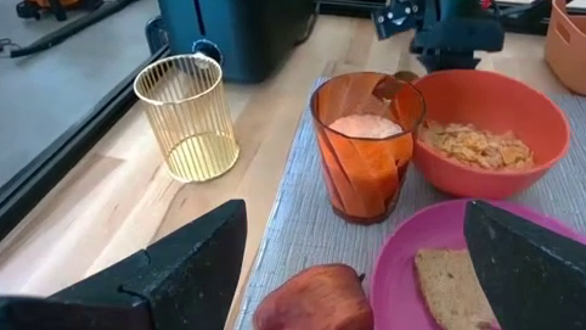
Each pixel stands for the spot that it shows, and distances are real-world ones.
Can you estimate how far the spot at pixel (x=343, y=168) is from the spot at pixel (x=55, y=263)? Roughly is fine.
approximately 10 inches
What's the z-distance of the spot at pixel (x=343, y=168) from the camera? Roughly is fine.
approximately 12 inches
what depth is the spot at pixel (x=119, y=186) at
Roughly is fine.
approximately 16 inches
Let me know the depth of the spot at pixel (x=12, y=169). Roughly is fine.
approximately 65 inches
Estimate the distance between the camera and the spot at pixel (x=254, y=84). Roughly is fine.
approximately 21 inches
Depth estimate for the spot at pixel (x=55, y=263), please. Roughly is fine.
approximately 14 inches
